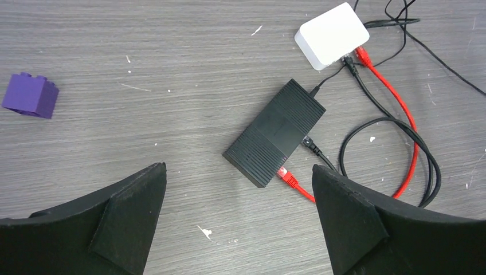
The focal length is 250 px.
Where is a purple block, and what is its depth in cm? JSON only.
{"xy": [30, 94], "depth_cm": 26.2}
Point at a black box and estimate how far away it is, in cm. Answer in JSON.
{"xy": [275, 133], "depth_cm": 31.9}
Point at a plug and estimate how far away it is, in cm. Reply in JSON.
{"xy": [285, 173], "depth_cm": 32.2}
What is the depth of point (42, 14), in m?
0.308
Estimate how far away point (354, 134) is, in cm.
36.6
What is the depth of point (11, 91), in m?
0.259
